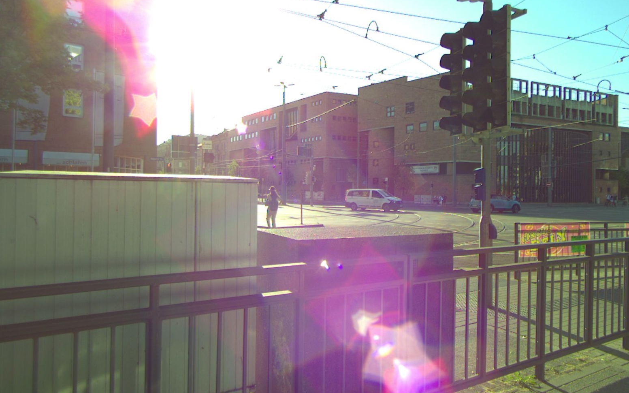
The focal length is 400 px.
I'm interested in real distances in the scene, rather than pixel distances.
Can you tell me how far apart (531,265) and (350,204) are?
2764 cm

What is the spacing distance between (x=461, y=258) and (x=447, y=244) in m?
2.40

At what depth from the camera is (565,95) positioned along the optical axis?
245ft

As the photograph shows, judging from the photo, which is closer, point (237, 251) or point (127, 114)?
point (237, 251)

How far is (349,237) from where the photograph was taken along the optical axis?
13.2 meters

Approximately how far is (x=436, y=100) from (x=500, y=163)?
67987 mm

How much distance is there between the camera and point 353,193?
35945 mm

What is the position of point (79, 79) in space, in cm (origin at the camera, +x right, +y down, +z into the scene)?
(-774, -369, 1257)

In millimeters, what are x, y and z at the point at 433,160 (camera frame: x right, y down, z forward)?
(19945, -5905, 68394)

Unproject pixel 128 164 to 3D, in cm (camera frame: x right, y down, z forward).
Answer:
(-1323, -218, 2757)

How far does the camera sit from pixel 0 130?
22108mm

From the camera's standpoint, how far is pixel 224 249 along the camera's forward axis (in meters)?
10.2

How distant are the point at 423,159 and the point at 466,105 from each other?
211 ft

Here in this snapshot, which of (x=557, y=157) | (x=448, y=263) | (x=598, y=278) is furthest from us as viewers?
(x=557, y=157)

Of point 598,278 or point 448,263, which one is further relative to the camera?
point 448,263

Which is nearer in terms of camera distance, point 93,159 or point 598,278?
point 598,278

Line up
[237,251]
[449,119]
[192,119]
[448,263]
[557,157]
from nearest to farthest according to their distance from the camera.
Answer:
[449,119], [448,263], [237,251], [192,119], [557,157]

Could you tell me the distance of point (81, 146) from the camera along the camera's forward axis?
965 inches

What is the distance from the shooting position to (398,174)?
63.1 m

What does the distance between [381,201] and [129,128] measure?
20.4 meters

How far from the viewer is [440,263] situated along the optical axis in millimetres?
8910

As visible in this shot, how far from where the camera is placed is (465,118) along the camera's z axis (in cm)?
510

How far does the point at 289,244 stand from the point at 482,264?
4930 millimetres
